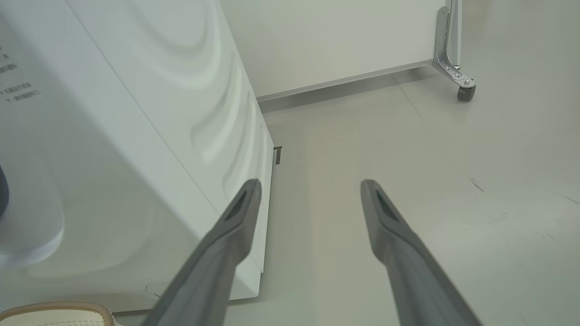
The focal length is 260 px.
what depth is the caster at (465, 92) at
[cm]
=> 80.9
Which is closer to where the photo was taken from, point (486, 125) or point (112, 202)?
=> point (112, 202)
Estimate the camera's range to point (359, 219). [cm]
=> 56.5
